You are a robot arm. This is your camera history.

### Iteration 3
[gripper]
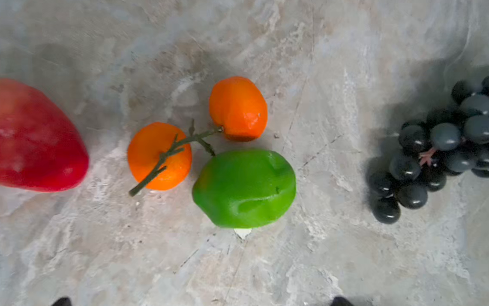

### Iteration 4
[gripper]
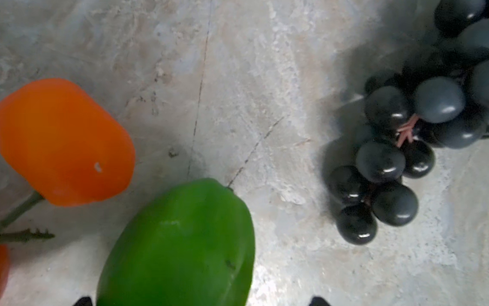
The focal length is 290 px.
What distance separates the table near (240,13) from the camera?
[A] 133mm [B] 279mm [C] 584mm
[A] 133mm
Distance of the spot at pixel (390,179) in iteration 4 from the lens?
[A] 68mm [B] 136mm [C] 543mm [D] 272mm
[B] 136mm
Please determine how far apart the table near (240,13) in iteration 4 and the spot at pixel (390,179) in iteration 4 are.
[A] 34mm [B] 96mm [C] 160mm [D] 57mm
[B] 96mm
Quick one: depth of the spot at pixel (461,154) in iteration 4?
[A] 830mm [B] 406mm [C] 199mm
[C] 199mm
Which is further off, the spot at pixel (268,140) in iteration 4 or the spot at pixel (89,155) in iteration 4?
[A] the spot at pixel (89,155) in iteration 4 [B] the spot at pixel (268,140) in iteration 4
[B] the spot at pixel (268,140) in iteration 4
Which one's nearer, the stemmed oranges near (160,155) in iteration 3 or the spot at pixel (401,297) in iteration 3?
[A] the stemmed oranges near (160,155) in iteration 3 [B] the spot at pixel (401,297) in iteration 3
[A] the stemmed oranges near (160,155) in iteration 3
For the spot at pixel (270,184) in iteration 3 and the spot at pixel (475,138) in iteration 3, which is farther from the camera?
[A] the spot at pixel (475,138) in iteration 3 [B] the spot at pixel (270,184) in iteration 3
[A] the spot at pixel (475,138) in iteration 3
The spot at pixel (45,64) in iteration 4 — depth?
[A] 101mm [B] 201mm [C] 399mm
[A] 101mm
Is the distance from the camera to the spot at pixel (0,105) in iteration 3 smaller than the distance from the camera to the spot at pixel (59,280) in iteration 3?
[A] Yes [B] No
[A] Yes
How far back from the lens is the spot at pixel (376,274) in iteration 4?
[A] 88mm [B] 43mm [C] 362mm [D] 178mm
[D] 178mm
